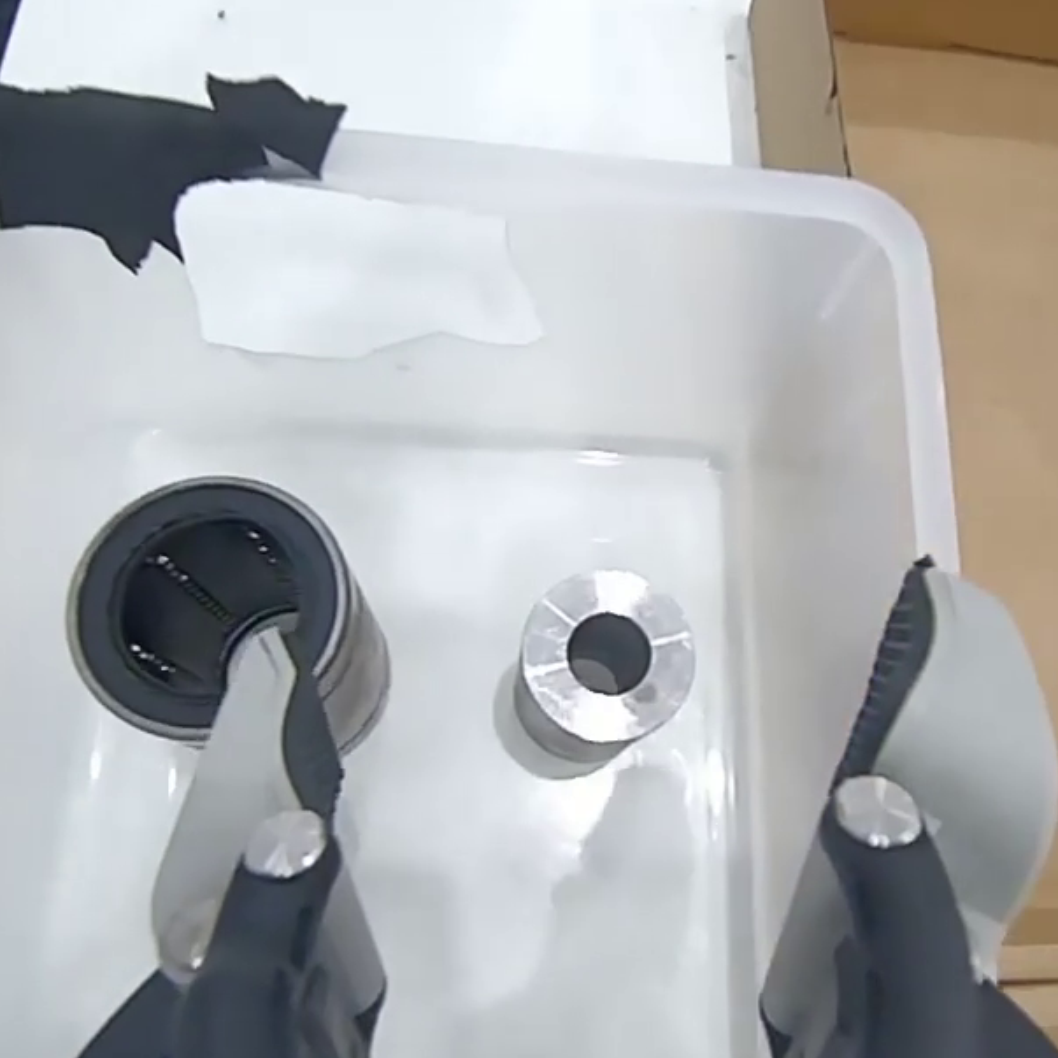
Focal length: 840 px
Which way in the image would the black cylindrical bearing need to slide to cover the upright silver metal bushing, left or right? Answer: right
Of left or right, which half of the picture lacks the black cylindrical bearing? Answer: right
